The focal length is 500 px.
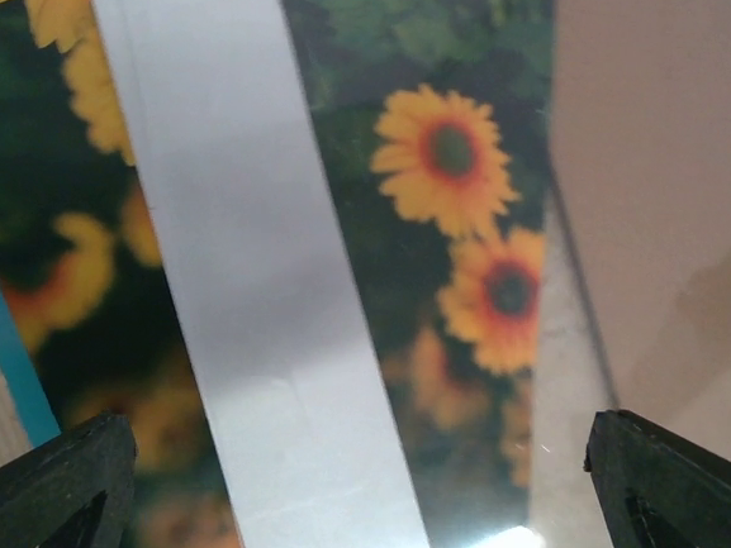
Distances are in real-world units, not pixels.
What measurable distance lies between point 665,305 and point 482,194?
0.085 meters

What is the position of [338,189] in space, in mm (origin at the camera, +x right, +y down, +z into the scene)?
(-8, -25, 148)

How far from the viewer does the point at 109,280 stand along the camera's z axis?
0.415ft

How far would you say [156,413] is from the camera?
5.03 inches

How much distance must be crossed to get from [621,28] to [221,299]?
0.177m

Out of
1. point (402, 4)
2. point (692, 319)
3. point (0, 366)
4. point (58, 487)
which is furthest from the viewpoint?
point (692, 319)

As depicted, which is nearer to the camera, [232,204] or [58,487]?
[58,487]

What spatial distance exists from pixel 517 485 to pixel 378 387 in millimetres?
58

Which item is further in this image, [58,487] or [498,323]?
[498,323]

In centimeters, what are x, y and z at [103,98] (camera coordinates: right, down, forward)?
(-7.0, -4.7, 12.9)

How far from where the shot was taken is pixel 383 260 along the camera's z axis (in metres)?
0.151

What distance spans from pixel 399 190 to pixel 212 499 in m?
0.103

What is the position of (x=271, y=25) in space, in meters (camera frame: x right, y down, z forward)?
(-0.028, -0.074, 0.145)

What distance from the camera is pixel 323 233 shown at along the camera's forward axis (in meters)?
0.146

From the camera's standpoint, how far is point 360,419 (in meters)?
0.145

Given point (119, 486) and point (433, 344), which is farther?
point (433, 344)

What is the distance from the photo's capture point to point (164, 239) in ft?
0.431

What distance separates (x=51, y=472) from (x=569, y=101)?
18.2 cm

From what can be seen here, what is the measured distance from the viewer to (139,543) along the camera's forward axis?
124 mm

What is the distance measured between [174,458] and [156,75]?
10.4 centimetres

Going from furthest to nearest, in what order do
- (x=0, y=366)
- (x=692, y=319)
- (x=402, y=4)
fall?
(x=692, y=319) → (x=402, y=4) → (x=0, y=366)

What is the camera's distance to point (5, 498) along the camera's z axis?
6.4cm

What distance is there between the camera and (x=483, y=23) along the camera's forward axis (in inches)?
6.57
